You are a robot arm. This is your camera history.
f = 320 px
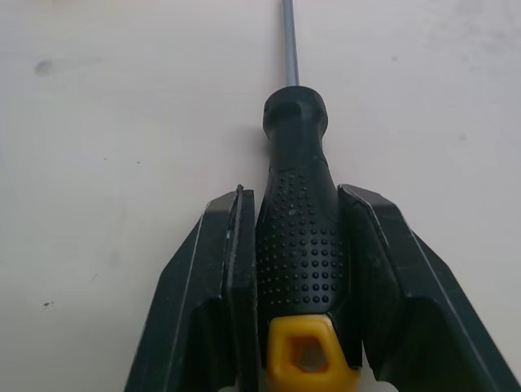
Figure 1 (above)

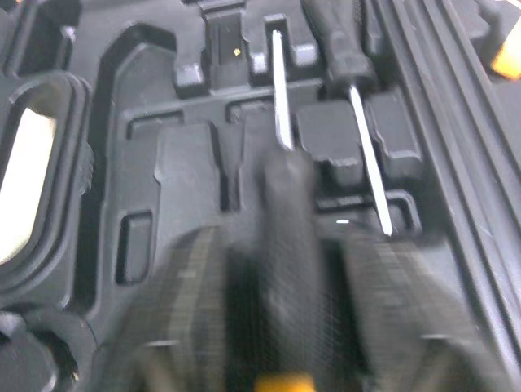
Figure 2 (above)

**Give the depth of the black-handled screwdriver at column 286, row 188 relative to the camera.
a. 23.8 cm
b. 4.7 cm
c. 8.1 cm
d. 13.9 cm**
c.

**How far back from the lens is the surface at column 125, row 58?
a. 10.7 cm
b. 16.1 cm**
b.

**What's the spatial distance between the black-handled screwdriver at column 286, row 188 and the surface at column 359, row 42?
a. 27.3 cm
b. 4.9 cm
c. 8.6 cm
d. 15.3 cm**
c.

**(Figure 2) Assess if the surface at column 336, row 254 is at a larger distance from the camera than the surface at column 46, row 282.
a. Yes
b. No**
b.

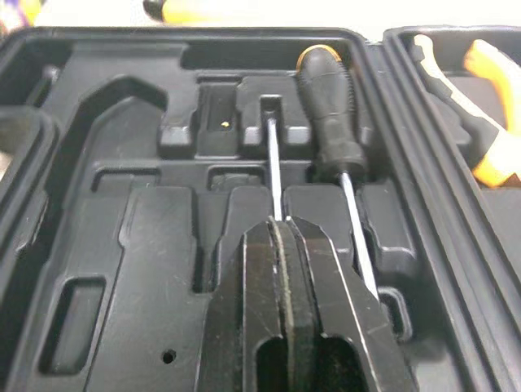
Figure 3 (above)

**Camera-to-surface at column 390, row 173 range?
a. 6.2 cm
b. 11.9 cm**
b.

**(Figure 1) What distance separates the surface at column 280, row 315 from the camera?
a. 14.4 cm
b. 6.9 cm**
b.

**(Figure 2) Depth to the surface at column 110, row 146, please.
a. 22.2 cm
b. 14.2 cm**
b.

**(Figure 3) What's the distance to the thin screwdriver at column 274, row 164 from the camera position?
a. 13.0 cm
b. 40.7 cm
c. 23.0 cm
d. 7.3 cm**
a.

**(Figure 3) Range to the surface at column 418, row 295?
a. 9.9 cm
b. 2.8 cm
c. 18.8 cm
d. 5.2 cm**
a.

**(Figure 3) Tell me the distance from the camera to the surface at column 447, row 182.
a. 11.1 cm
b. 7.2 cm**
a.

